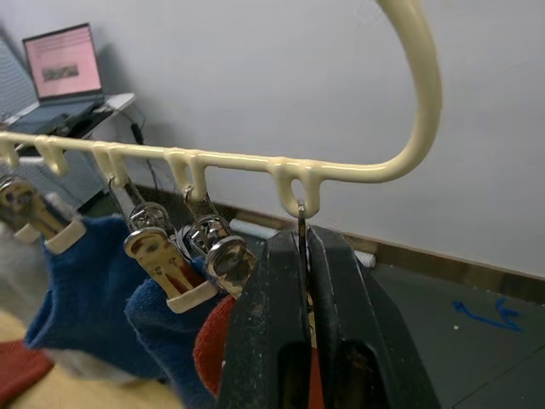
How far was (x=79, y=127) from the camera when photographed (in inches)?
35.42

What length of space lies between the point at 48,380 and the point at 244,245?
1.068ft

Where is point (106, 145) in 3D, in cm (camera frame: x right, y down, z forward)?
(-6.4, -2.2, 12.7)

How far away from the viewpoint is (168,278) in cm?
12.6

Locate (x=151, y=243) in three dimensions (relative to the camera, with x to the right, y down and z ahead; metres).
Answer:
(-0.044, 0.014, 0.120)

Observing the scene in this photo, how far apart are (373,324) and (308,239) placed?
0.03 metres

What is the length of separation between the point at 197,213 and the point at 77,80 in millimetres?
1179

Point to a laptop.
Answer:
(64, 64)

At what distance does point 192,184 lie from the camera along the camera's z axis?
0.12 meters

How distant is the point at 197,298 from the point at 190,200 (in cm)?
3.9

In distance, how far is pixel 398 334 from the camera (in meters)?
0.06

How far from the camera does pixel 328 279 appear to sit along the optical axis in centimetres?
7.2

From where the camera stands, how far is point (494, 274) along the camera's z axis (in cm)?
86.9

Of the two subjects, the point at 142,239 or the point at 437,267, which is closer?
the point at 142,239

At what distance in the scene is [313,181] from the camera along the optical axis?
0.315 ft

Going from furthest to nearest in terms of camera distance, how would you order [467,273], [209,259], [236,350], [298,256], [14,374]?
[467,273], [14,374], [209,259], [298,256], [236,350]

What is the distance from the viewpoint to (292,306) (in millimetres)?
64

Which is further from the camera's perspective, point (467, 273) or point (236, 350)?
point (467, 273)
